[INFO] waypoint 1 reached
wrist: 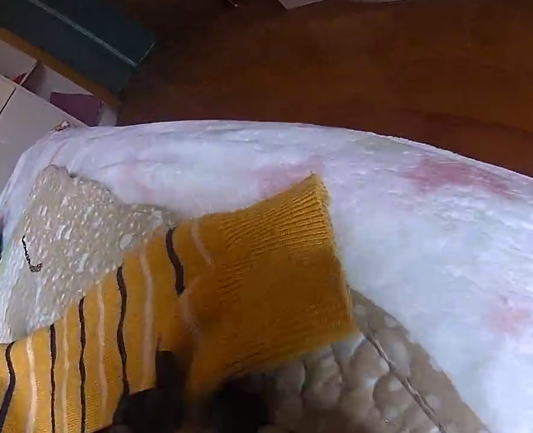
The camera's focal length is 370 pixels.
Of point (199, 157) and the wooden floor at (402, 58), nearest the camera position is point (199, 157).
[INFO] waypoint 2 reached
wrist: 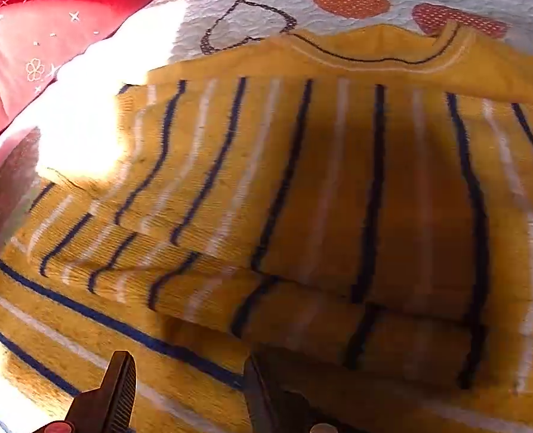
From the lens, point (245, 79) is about 21.8cm away.
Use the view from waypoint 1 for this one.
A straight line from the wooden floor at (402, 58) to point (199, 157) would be 95.3cm long.
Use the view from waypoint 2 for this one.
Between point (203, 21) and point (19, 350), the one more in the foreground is point (19, 350).
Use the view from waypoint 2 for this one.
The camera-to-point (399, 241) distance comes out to 12.8cm.
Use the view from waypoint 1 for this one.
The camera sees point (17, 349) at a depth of 18.6cm.
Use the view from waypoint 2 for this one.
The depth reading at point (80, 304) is 16.8cm.
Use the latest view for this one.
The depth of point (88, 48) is 47.0cm.
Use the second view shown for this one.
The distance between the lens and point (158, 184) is 19.0cm.
